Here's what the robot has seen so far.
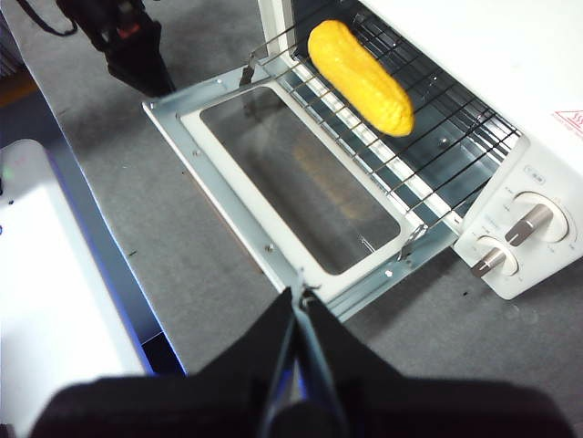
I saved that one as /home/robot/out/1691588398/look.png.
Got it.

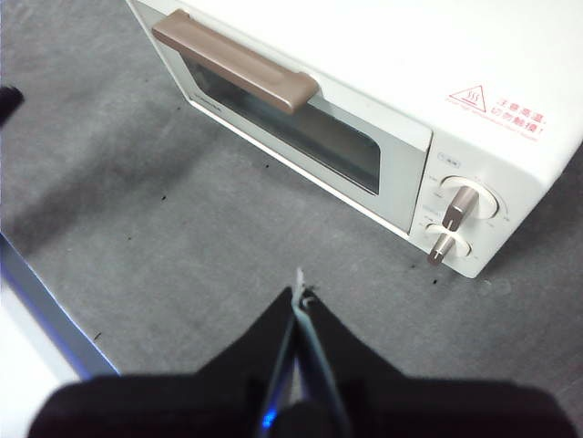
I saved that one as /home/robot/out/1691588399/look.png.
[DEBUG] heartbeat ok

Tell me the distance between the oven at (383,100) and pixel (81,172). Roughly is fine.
16 inches

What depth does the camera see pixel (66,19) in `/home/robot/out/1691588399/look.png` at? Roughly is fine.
24 inches

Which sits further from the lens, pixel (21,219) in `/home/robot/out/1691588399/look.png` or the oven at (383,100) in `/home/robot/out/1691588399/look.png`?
pixel (21,219) in `/home/robot/out/1691588399/look.png`

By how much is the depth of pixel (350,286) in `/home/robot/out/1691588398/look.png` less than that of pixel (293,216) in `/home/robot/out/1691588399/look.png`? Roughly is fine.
4 inches

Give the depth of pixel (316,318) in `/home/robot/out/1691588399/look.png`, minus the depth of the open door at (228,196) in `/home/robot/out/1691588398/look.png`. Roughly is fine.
-9 inches

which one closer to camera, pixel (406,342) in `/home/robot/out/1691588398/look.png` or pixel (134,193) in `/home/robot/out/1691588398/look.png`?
pixel (406,342) in `/home/robot/out/1691588398/look.png`

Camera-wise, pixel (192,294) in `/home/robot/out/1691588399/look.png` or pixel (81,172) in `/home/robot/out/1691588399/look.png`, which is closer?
pixel (192,294) in `/home/robot/out/1691588399/look.png`

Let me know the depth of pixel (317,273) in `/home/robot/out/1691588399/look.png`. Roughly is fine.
16 inches

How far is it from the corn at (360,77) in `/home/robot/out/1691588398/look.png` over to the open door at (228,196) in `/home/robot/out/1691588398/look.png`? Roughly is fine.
6 inches

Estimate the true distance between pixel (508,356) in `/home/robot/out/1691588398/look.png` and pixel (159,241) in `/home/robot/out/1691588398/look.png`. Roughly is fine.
14 inches

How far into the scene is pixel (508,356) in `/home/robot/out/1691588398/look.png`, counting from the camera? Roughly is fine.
14 inches

